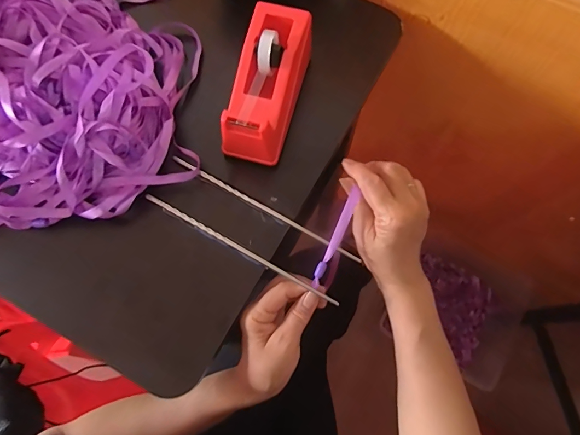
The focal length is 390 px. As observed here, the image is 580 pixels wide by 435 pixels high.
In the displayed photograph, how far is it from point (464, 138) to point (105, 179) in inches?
22.00

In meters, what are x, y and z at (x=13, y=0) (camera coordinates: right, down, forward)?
(-0.281, -0.221, 0.408)

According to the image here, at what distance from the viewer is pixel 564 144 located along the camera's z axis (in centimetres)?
57.3

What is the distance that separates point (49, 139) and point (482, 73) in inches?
20.72

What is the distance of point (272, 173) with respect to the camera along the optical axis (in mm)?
423

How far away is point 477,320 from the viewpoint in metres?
1.082

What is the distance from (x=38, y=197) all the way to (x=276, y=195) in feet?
0.767

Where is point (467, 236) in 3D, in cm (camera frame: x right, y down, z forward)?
(47.1, 5.1, 103.6)

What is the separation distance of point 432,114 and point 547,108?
0.542 ft

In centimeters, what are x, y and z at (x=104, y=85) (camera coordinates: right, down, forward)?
(-18.3, -13.1, 39.5)

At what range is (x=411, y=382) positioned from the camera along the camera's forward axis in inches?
14.92

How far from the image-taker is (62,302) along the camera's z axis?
1.399ft

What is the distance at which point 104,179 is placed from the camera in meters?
0.400

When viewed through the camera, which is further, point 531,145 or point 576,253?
point 576,253

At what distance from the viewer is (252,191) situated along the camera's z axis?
413mm

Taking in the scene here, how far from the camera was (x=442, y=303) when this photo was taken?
1013 mm

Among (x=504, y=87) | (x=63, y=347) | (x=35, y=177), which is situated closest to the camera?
(x=35, y=177)

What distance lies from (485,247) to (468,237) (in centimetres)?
4.9

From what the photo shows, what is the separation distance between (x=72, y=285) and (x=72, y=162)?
0.137m

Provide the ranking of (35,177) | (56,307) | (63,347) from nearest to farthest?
(35,177), (56,307), (63,347)

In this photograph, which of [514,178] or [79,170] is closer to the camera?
[79,170]

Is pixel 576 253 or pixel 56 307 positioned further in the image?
pixel 576 253

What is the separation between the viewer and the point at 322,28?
1.680ft
